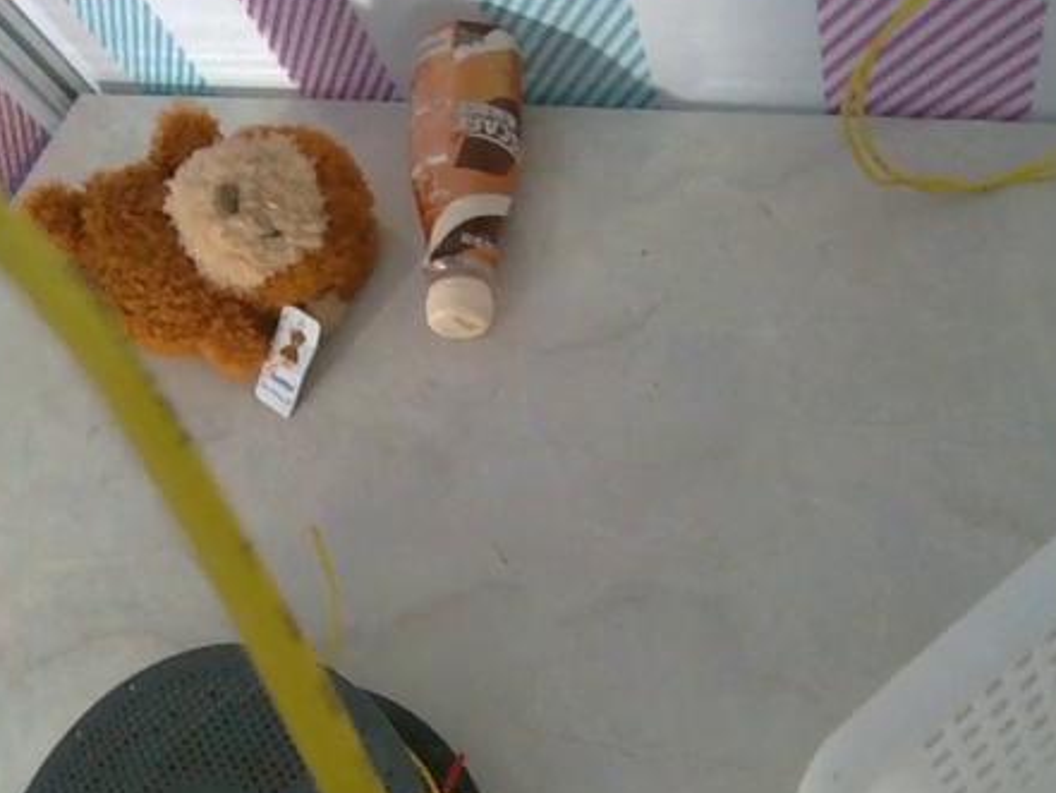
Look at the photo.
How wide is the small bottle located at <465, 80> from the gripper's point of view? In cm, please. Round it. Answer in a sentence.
The real width of the small bottle located at <465, 80> is roughly 5 centimetres.
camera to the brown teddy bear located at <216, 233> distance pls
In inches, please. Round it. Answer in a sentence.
From the viewpoint of this photo, the brown teddy bear located at <216, 233> is 18 inches away.
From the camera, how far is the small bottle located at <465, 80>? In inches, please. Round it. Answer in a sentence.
The estimated depth of the small bottle located at <465, 80> from the camera is 19 inches.
